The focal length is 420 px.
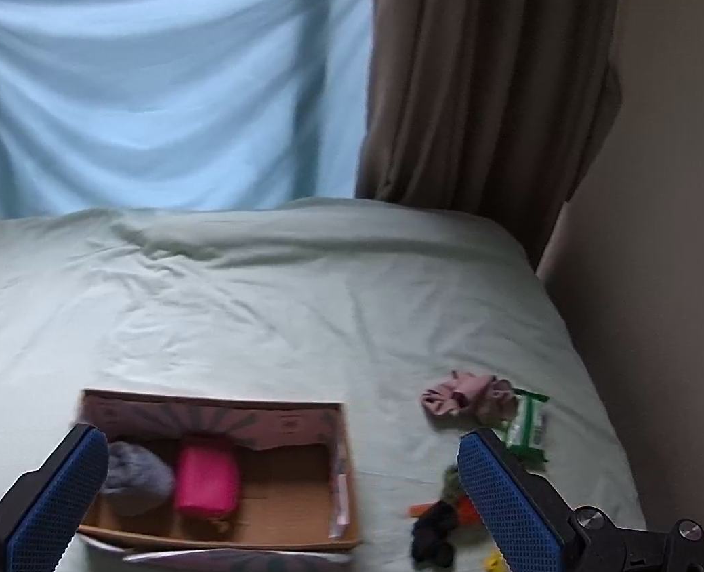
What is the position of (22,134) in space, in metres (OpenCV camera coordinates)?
(-0.890, -0.450, 0.840)

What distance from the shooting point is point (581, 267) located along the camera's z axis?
926 mm

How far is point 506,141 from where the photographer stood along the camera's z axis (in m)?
0.942

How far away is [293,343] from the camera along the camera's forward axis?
0.644 m

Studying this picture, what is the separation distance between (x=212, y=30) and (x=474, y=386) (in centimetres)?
92.3

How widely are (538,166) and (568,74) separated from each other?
10.16 inches

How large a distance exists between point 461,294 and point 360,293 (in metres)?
0.196

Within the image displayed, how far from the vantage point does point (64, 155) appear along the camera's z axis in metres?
0.917

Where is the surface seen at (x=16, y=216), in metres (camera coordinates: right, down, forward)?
(-1.030, -0.242, 0.986)

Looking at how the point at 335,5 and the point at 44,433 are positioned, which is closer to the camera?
the point at 44,433

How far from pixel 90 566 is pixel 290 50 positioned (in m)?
1.064

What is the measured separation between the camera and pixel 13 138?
2.752ft

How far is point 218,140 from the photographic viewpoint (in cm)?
100.2

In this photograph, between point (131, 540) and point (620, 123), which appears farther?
point (620, 123)

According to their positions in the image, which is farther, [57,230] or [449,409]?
[57,230]

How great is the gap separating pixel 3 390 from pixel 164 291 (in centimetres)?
33.6

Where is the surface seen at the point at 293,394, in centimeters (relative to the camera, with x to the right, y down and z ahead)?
(-8.0, 15.3, 57.2)

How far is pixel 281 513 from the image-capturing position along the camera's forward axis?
44.0cm

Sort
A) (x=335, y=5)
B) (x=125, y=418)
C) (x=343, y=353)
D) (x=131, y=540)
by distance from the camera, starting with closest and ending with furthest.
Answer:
(x=131, y=540) < (x=125, y=418) < (x=343, y=353) < (x=335, y=5)

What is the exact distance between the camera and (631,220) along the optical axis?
0.754 m

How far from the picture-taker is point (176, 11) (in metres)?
0.763

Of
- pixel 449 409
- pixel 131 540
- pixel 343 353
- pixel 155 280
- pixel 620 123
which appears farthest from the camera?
pixel 620 123

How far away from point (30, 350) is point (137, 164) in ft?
2.083
